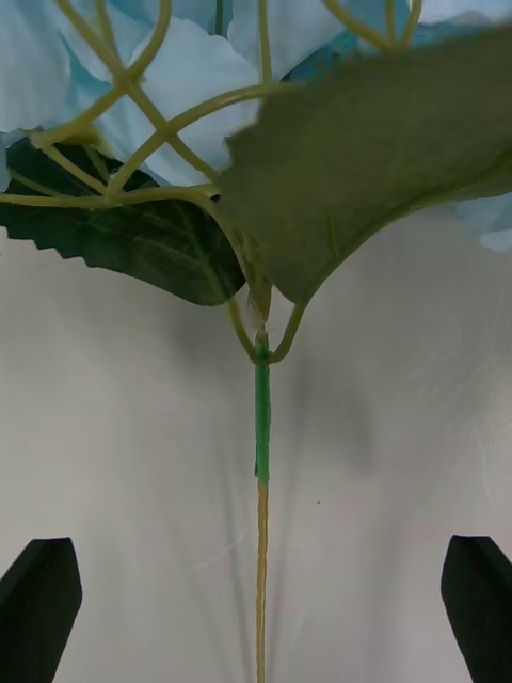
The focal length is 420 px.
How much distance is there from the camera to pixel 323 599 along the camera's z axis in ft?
0.474

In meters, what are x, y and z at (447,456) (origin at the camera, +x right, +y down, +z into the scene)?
(0.061, 0.035, 0.129)

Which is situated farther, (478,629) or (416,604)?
(416,604)

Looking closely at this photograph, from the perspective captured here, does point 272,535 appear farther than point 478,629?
Yes

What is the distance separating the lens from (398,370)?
0.421ft

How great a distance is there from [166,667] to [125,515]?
0.211 feet

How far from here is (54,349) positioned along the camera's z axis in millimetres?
150

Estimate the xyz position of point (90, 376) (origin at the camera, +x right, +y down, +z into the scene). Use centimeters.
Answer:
(-5.7, 1.2, 14.9)

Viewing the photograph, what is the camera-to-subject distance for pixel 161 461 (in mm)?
149

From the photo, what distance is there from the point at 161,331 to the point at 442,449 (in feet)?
0.319

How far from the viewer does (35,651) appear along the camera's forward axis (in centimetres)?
8.1

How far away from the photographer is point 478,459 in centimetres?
12.8

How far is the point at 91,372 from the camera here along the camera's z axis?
0.488ft

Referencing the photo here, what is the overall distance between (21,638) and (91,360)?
87 mm

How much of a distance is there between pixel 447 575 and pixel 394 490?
39 millimetres

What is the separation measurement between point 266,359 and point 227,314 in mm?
19

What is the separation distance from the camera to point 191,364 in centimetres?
14.1

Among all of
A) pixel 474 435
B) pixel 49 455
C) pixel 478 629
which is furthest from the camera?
pixel 49 455

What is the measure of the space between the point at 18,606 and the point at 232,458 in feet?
0.250

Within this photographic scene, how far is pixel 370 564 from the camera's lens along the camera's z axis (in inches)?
5.49

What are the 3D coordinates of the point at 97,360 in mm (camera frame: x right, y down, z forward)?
(-54, 6, 147)

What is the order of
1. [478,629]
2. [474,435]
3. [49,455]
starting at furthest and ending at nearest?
[49,455], [474,435], [478,629]

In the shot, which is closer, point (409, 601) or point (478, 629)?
point (478, 629)
